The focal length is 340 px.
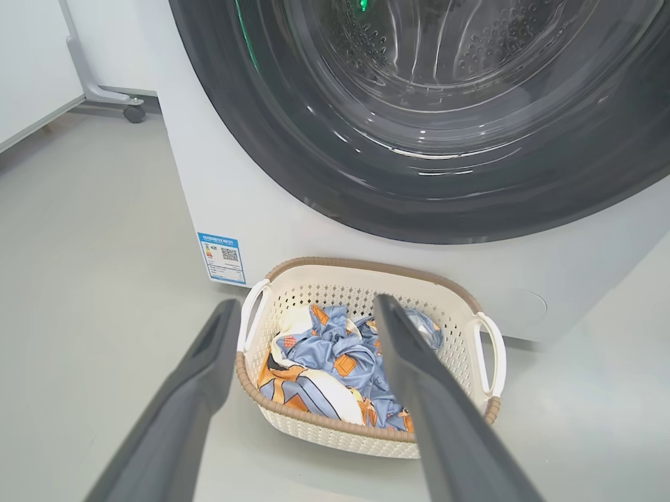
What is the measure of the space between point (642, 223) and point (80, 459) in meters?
0.701

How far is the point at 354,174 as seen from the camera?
372 millimetres

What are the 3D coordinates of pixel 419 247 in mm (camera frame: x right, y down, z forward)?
(108, -4, 461)

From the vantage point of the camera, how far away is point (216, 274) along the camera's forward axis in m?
0.577

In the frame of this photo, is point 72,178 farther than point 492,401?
Yes

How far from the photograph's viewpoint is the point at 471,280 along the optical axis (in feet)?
1.600

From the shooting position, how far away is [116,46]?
0.831 meters

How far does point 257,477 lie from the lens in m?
0.416

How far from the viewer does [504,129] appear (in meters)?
0.355

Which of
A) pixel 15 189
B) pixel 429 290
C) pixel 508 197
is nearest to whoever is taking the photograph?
pixel 508 197

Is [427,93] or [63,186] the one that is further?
[63,186]

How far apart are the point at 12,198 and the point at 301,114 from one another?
82.2 centimetres

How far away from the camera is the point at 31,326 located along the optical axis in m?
0.517

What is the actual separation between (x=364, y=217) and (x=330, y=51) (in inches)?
6.85

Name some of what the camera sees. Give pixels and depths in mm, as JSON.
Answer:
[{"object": "door", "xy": [447, 181], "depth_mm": 361}, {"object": "basket", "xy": [335, 432], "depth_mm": 351}, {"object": "blue label", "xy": [220, 258], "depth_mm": 545}]

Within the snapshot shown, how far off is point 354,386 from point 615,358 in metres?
0.454

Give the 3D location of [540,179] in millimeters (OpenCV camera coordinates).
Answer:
(189, -66, 337)

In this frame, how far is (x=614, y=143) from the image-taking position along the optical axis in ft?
0.994
